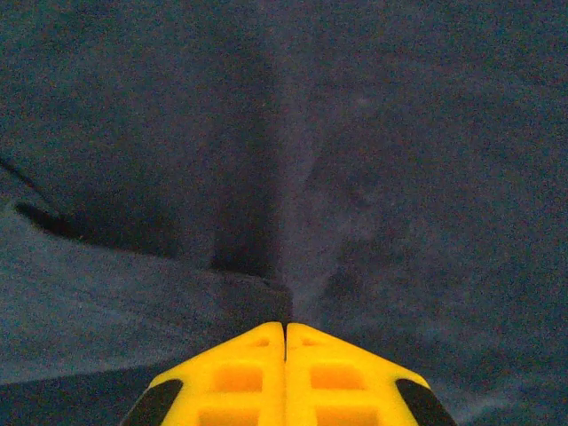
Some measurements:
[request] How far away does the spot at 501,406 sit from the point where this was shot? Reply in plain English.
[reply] Judging by eye, the spot at 501,406 is 0.124 metres from the camera.
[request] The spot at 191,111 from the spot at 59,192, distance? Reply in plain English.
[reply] The estimated distance from the spot at 59,192 to the spot at 191,111 is 0.070 metres.
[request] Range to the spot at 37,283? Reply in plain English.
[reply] The range from the camera to the spot at 37,283 is 0.154 metres.
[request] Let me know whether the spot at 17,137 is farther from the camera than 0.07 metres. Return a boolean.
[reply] true
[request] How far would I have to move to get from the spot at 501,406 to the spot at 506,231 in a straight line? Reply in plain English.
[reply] The spot at 506,231 lies at a distance from the spot at 501,406 of about 0.063 metres.
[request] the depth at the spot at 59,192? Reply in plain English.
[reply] The spot at 59,192 sits 0.152 metres from the camera.
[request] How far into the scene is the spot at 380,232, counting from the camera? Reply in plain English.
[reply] Relative to the camera, the spot at 380,232 sits at a depth of 0.133 metres.
